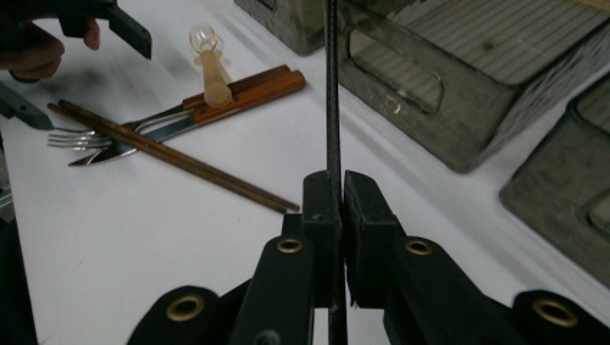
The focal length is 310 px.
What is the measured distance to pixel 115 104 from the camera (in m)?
0.288

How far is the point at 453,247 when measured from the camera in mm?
181

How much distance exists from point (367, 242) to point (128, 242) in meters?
0.191

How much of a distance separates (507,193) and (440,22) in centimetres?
19.8

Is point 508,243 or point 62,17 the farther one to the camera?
point 62,17

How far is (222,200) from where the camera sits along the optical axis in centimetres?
21.7

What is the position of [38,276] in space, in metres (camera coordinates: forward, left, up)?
(0.201, 0.173, -0.067)

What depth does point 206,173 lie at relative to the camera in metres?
0.227

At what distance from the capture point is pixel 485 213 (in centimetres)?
19.1

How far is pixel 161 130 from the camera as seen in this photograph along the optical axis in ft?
0.842

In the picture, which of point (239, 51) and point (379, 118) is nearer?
point (379, 118)

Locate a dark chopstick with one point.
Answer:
(331, 86)

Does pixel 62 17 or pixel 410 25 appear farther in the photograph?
pixel 410 25

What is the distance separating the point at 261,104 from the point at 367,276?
211 millimetres

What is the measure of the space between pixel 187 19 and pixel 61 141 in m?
0.192

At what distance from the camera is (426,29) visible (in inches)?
11.75

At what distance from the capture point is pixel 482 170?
0.679ft

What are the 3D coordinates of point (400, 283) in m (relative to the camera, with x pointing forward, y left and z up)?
(0.064, -0.020, -0.023)
